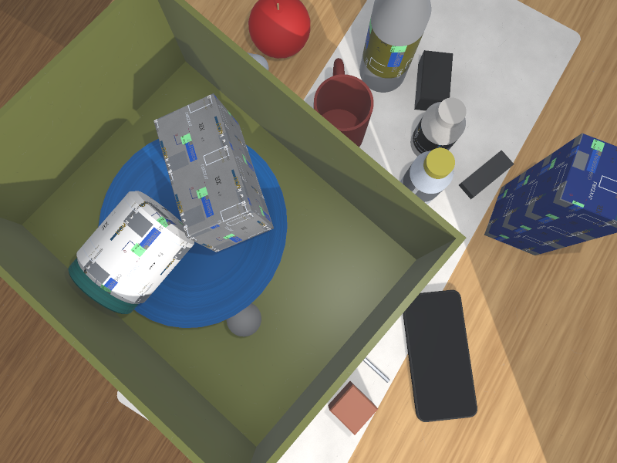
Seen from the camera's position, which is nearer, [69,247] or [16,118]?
[16,118]

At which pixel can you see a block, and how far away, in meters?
[486, 174], 0.641 meters

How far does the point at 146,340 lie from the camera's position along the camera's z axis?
613mm

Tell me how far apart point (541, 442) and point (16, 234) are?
2.098ft

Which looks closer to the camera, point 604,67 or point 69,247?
point 69,247

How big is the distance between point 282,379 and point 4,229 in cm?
34.8

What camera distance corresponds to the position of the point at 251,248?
1.972ft

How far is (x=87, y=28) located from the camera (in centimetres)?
49.8

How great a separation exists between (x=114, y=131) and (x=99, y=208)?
0.326 ft

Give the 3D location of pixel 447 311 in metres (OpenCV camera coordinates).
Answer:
(0.165, 0.094, 0.617)

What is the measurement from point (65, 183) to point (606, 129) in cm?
68.4

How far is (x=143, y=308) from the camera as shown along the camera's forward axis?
60.3cm

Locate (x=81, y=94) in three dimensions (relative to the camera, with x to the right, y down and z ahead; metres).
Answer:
(-0.240, -0.145, 0.552)

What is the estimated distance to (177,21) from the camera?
0.553 m

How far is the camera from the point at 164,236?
0.534m

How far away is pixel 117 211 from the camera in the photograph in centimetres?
54.2

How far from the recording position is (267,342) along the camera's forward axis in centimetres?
61.4

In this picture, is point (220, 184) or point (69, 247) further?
point (69, 247)
